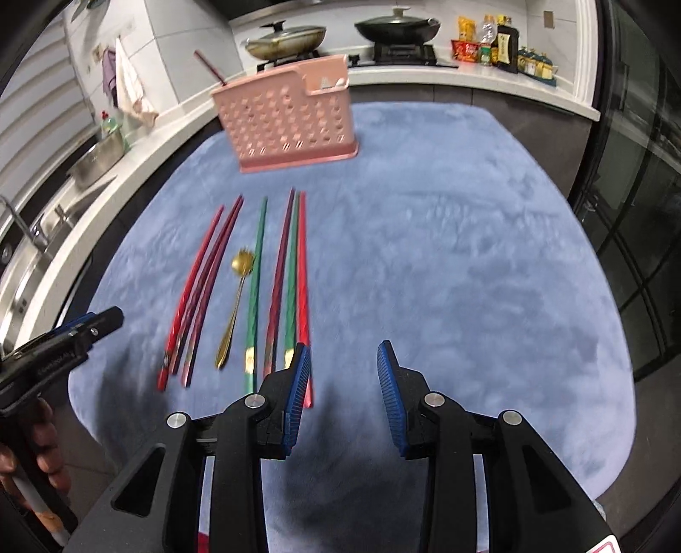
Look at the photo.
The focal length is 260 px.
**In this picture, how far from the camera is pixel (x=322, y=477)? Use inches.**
Roughly 5.4 in.

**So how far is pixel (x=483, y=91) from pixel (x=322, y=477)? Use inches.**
Roughly 36.1 in.

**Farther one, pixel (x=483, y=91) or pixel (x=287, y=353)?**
Pixel (x=483, y=91).

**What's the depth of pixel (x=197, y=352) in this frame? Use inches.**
Roughly 8.1 in.

